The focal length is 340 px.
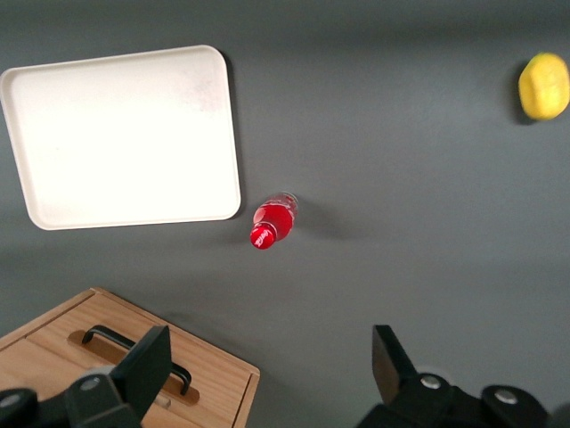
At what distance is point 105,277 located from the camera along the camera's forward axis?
600 mm

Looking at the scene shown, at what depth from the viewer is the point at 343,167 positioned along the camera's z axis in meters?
0.530

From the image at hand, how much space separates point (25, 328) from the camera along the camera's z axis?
0.460 m

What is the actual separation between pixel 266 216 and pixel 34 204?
0.441m

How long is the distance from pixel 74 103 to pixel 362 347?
24.48 inches

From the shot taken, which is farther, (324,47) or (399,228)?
(399,228)

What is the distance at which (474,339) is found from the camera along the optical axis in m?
0.569

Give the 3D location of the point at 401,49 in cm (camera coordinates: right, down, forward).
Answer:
(16.2, -23.8, 49.2)

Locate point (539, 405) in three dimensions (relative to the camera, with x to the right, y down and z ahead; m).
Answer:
(0.063, 0.048, 0.086)

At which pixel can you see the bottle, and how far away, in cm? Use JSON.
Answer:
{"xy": [273, 221], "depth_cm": 41.3}

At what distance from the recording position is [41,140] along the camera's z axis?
22.01 inches

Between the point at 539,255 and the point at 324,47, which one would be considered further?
the point at 539,255

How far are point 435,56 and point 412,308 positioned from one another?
39.2 centimetres

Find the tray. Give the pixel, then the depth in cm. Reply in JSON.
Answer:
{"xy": [121, 135], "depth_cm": 54.7}

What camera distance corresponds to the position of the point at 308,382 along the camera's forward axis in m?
0.609

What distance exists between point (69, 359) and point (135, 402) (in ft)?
1.405

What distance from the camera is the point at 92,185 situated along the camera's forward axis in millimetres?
567

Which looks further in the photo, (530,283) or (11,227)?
(11,227)

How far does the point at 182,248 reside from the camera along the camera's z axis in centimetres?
57.7
